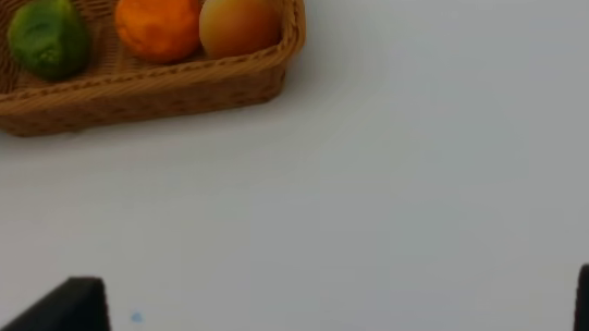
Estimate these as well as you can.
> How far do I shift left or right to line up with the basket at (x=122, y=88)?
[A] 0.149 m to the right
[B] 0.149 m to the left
[B]
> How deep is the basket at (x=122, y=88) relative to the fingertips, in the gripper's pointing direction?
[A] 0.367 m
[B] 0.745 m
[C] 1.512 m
[A]
